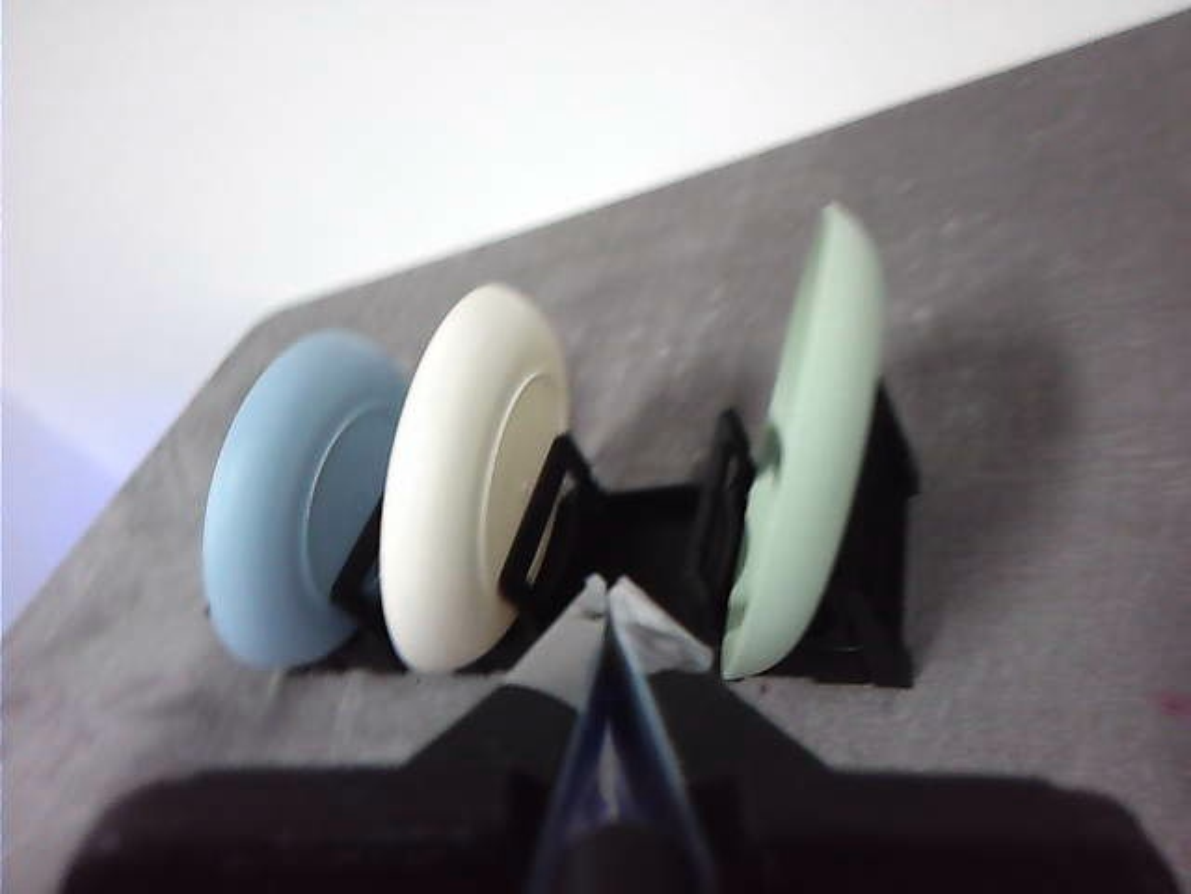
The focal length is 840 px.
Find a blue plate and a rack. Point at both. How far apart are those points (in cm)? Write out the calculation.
Blue plate: at (281, 494), depth ≈ 42.5 cm
Rack: at (866, 561), depth ≈ 32.5 cm
Offset across the image ≈ 26.5 cm
Depth offset = 42.5 - 32.5 = 10.0 cm
Total distance = √(offset across the image² + depth offset²) = √(26.5² + 10.0²) = 28.3 cm
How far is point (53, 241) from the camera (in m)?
1.06
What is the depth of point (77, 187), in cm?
98.0
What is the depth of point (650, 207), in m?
0.78
